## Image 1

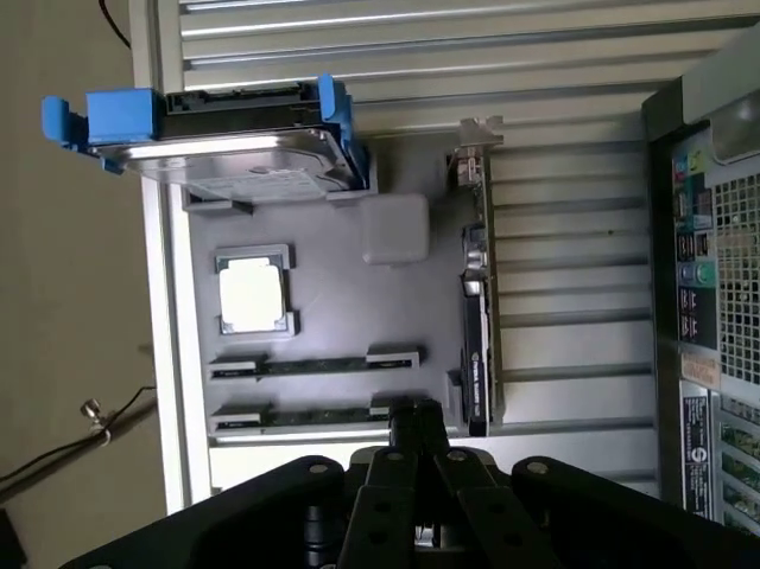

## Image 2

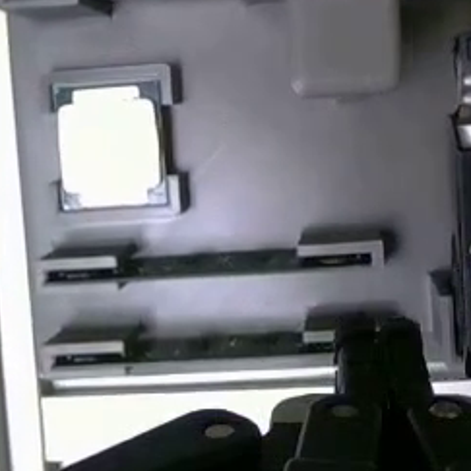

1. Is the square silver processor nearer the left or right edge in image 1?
Left
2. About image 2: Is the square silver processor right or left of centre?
Left
